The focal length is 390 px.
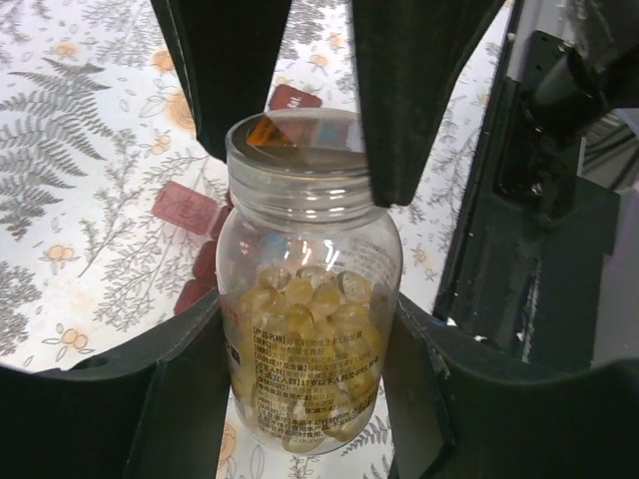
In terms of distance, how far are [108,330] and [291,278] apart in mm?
223

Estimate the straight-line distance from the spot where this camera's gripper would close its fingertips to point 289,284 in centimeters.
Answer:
6.0

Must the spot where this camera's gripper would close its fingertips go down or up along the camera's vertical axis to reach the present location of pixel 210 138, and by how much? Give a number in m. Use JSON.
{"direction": "up", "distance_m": 0.043}

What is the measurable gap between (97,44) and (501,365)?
389 millimetres

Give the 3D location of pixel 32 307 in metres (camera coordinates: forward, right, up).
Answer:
(0.260, -0.188, -0.043)

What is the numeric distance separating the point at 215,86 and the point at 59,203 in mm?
259

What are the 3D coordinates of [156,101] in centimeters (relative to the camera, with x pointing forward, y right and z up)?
(32.0, -12.8, 11.7)

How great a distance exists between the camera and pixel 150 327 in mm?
266

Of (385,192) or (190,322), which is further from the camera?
(190,322)

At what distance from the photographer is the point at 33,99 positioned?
307mm

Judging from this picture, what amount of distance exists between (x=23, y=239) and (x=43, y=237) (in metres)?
0.013

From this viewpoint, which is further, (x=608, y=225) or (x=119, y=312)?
(x=608, y=225)

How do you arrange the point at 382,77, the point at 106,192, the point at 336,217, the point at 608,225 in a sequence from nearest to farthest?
the point at 382,77
the point at 336,217
the point at 106,192
the point at 608,225

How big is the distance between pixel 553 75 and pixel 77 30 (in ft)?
1.330

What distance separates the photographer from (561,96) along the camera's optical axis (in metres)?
0.320

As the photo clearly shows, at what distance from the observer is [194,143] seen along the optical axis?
1.027 ft

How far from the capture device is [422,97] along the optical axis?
0.203 feet

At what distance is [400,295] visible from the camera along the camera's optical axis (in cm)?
12.3

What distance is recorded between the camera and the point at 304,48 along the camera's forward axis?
357mm

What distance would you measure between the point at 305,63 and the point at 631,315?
350mm

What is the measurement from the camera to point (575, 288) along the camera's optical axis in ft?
1.040

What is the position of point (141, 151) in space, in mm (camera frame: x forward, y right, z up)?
(305, -134, 72)

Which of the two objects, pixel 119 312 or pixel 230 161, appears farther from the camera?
pixel 119 312

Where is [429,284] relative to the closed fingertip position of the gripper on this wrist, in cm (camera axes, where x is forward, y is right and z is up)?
(15.2, 9.2, -1.4)

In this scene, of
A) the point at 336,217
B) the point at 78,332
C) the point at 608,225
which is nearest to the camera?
the point at 336,217

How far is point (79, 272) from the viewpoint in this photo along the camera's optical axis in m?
0.271

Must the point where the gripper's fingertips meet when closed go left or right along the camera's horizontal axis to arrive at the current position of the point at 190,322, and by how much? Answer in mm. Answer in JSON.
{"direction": "left", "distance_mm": 29}
